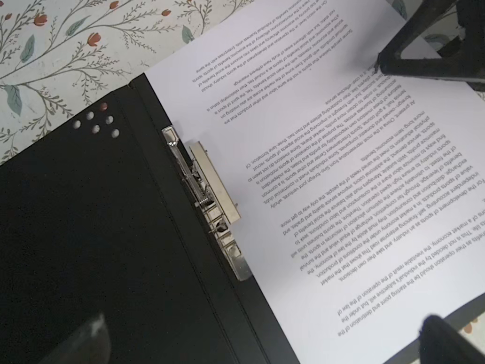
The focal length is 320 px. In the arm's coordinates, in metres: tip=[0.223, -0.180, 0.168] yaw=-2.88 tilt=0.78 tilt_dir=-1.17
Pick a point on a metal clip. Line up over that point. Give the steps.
Metal clip: pixel (214, 201)
Going straight down, the gripper lands at: (288, 291)
Offset right in the image ≈ -0.059 m
Offset up in the image ≈ 0.066 m
Image right, in the arm's axes = (cos(yaw), sin(yaw)) = (cos(-2.88), sin(-2.88)) = (-0.966, -0.259)
Image up, in the arm's axes = (-sin(yaw), cos(yaw)) = (0.259, -0.966)
Move = offset right × image right + offset up × image up = -0.059 × (-0.966, -0.259) + 0.066 × (0.259, -0.966) = (0.074, -0.048) m
Target = tip + move = (0.223, -0.180) + (0.074, -0.048) = (0.297, -0.228) m
Distance to move = √(0.074² + (-0.048)²) = 0.088 m
Already lined up (within 0.02 m)? 0.088 ≥ 0.02, so no
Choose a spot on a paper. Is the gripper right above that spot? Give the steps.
Paper: pixel (399, 201)
Going straight down, the gripper lands at: (288, 291)
Offset right in the image ≈ 0.089 m
Offset up in the image ≈ 0.061 m
Image right, in the arm's axes = (cos(yaw), sin(yaw)) = (cos(-2.88), sin(-2.88)) = (-0.966, -0.259)
Image up, in the arm's axes = (-sin(yaw), cos(yaw)) = (0.259, -0.966)
Move = offset right × image right + offset up × image up = 0.089 × (-0.966, -0.259) + 0.061 × (0.259, -0.966) = (-0.070, -0.082) m
Target = tip + move = (0.223, -0.180) + (-0.070, -0.082) = (0.153, -0.262) m
Distance to move = √((-0.070)² + (-0.082)²) = 0.108 m
Lined up (within 0.02 m)? 0.108 ≥ 0.02, so no
